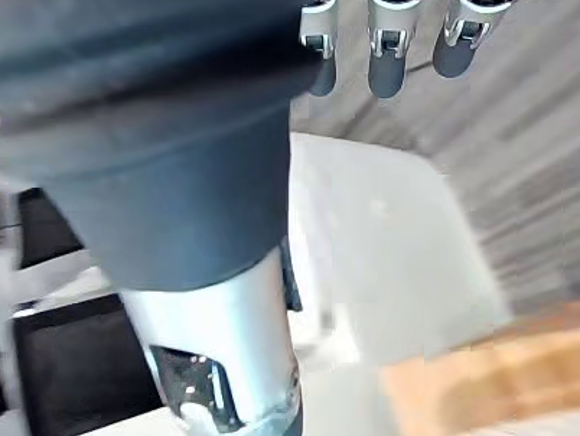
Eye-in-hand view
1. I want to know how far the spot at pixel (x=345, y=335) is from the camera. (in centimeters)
70.1 cm
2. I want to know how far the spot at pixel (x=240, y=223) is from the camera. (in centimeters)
8.0 cm
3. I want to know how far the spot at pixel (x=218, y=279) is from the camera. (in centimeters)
9.6 cm
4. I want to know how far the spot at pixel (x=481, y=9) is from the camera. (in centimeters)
13.8 cm
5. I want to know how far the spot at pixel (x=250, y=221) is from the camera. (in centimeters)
8.2 cm
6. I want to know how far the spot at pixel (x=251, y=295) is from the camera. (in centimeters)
10.6 cm
